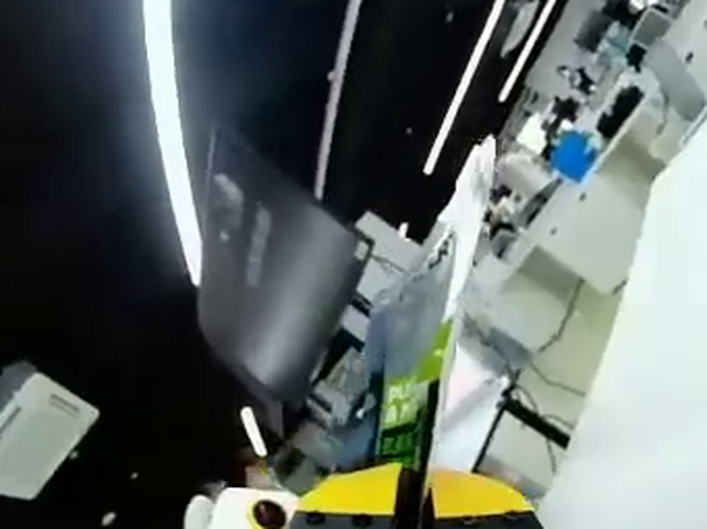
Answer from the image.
Need depth of the surface at (x=241, y=36) from the camera. Report lengths in feet. Leave out the unit.
7.7
Find the distance between the surface at (x=110, y=129) and the camera. Report lengths in feet. Leave out the unit.
6.6
If I drew a straight line from the surface at (x=581, y=191) to the surface at (x=110, y=129), how long would it be? Report lengths in feet. Leave out the unit.
9.1
What's the 3D distance the surface at (x=241, y=36) to the surface at (x=531, y=46)? Report lengths in feet. Leave out the unit.
13.3
What's the camera depth reading for the surface at (x=581, y=191)? Report lengths in feet. Leave out the unit.
8.1
